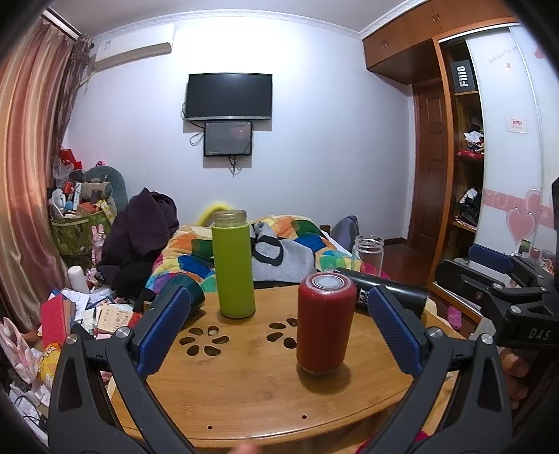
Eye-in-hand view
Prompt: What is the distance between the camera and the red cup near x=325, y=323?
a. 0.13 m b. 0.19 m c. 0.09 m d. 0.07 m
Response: b. 0.19 m

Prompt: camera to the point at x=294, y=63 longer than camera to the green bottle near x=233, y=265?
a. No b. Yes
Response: b. Yes

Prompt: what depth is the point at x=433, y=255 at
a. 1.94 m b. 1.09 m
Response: a. 1.94 m

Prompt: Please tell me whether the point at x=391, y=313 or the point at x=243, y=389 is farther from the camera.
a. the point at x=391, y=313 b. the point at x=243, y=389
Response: b. the point at x=243, y=389

